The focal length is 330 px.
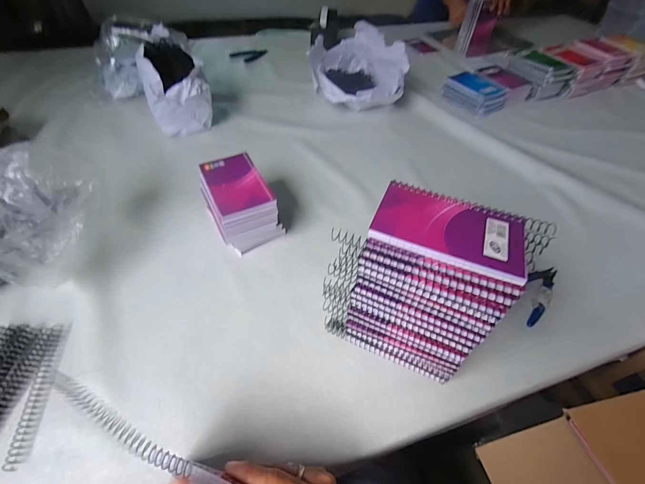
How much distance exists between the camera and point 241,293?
462 millimetres

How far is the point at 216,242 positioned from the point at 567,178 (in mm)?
671

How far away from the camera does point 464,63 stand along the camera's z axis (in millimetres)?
1016

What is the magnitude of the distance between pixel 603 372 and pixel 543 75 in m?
0.72

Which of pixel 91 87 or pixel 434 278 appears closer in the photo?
pixel 434 278

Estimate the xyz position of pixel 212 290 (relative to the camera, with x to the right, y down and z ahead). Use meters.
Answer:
(-0.155, 0.068, 0.461)

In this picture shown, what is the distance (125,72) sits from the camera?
30.66 inches

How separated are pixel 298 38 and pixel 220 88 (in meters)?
0.41

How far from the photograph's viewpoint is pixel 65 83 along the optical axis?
81.7cm

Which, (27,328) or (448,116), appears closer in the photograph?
(27,328)

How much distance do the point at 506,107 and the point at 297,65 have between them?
23.18 inches

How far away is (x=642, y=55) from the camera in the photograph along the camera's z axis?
90.2 centimetres

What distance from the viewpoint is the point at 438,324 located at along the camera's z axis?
1.035 ft

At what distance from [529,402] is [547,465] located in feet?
1.14

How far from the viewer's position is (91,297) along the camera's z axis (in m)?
0.44

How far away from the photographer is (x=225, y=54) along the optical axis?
0.99 m

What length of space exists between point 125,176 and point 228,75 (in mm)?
476

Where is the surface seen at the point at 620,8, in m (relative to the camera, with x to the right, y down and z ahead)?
(0.984, -0.772, 1.079)

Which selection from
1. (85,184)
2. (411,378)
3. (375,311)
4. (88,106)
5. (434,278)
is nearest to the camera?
(434,278)

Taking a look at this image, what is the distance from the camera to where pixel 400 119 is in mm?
789

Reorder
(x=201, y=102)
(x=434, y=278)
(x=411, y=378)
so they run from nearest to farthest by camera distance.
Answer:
(x=434, y=278), (x=411, y=378), (x=201, y=102)

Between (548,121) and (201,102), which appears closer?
(201,102)

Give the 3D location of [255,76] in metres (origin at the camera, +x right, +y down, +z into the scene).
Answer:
(-0.192, -0.470, 0.930)
